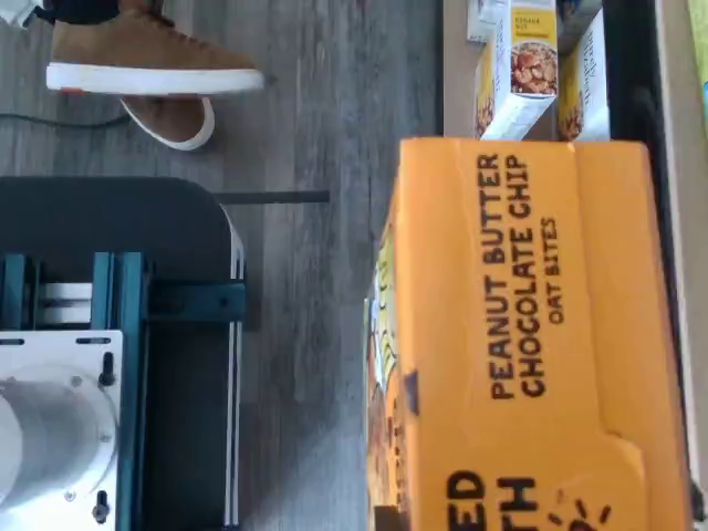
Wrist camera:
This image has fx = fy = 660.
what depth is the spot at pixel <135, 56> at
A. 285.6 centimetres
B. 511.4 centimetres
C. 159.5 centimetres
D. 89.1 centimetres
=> D
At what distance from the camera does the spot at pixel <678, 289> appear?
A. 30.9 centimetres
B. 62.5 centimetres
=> A
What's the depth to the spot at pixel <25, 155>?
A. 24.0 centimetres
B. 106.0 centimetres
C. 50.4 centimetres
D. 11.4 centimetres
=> B
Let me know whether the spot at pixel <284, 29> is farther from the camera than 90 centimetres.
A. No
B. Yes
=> B
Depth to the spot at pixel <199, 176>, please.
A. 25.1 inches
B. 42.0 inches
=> B
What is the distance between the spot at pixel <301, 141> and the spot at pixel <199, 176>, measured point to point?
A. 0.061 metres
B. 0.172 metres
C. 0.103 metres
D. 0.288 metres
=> B
